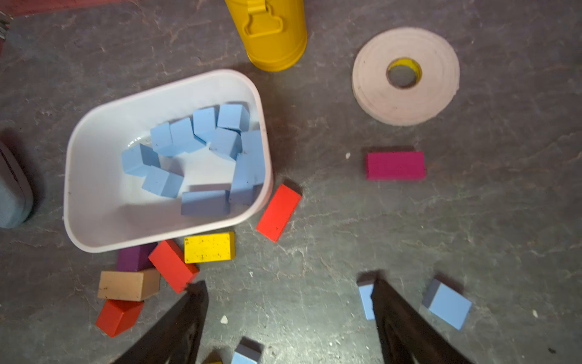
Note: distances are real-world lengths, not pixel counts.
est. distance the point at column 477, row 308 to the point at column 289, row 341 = 8 inches
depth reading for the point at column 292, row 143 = 11 inches
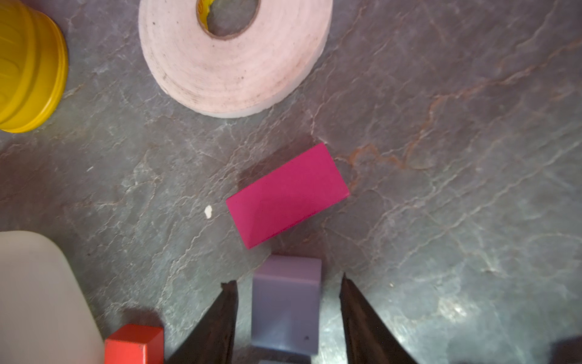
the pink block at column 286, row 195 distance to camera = 4 inches
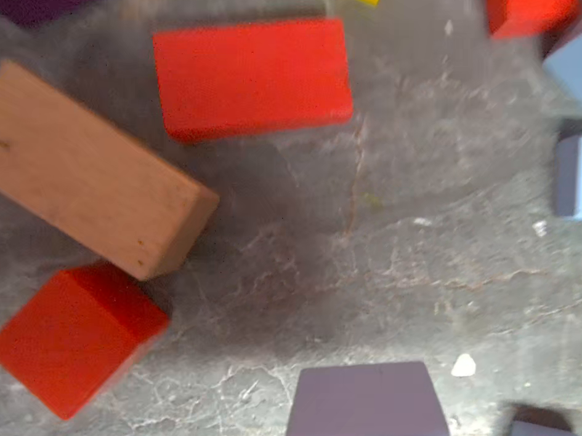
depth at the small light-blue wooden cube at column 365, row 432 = 3 inches
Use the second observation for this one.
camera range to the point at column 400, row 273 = 4 inches
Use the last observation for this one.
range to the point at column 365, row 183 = 6 inches
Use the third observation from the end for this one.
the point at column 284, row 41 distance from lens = 10 inches
